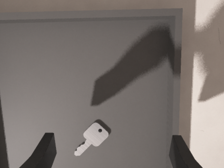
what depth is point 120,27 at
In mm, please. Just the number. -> 185
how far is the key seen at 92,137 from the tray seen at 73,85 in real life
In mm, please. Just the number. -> 57
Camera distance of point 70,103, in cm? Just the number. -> 19.7
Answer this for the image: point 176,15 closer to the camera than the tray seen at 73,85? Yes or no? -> Yes
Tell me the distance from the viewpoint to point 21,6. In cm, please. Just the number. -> 18.4
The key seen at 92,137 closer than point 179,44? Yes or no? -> No
